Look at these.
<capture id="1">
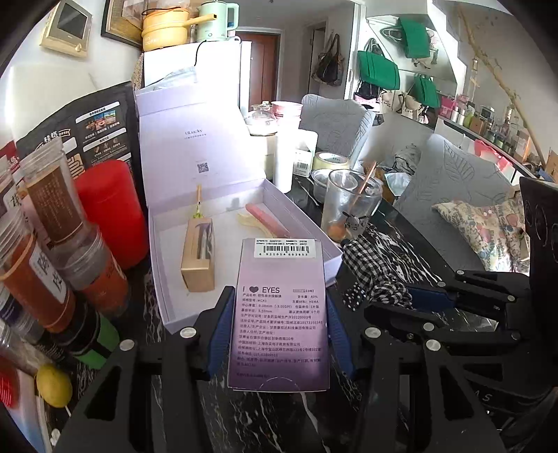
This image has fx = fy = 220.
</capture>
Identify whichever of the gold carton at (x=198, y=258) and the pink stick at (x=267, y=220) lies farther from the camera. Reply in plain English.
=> I'd go with the pink stick.
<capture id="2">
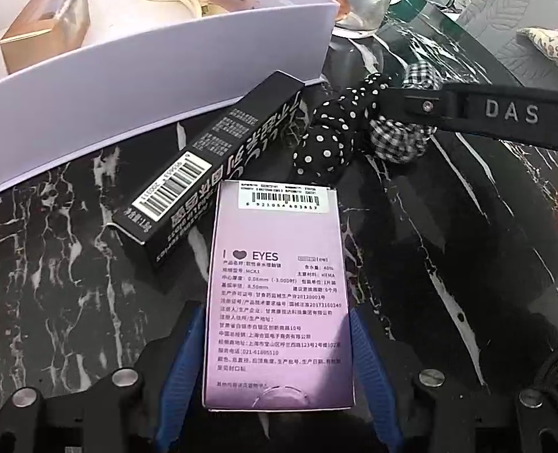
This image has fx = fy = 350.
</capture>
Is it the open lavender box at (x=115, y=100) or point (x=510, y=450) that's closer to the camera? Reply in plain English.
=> Point (x=510, y=450) is closer to the camera.
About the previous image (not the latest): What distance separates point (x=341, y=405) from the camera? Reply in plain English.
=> About 16.5 cm from the camera.
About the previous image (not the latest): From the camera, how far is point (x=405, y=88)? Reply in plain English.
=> It's roughly 162.3 cm from the lens.
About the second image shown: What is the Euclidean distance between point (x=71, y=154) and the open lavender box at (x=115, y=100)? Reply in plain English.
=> It's about 3.7 cm.
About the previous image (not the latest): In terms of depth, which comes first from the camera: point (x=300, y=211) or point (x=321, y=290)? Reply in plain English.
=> Point (x=321, y=290) is closer to the camera.
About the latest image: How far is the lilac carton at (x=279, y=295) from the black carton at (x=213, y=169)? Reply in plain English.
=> Somewhere around 5.4 cm.
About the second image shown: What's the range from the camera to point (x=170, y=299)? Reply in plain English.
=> It's 12.9 cm away.
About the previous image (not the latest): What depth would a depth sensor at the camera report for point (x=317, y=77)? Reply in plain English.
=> Looks like 178.4 cm.
